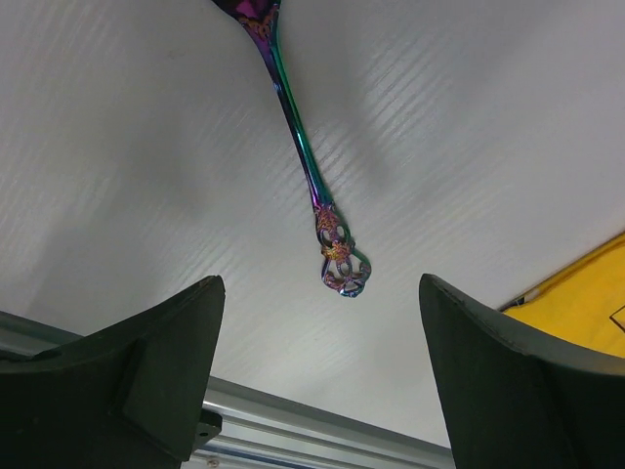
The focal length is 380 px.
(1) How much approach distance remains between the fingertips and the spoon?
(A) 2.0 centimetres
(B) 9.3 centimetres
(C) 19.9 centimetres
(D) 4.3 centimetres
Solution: (D) 4.3 centimetres
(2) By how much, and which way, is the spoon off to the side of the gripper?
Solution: Left by 2.0 centimetres.
